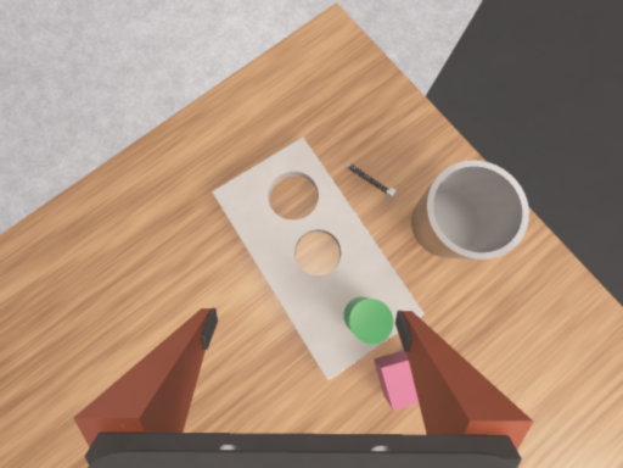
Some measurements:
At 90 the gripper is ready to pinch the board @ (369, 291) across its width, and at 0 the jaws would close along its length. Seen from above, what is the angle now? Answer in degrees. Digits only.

56

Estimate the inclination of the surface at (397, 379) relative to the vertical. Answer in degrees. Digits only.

90

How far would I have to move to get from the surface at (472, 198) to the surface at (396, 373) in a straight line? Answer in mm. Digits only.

140

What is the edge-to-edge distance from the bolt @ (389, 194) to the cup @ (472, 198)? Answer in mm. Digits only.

18

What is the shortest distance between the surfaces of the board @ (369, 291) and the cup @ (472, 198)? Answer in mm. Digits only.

29

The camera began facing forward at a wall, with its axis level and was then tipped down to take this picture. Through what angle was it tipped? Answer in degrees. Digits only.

80

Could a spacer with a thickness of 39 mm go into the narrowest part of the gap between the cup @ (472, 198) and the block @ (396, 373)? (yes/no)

Yes.

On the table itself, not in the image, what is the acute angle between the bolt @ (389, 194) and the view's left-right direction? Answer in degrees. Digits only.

35

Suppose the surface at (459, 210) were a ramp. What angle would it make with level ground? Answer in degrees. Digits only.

0

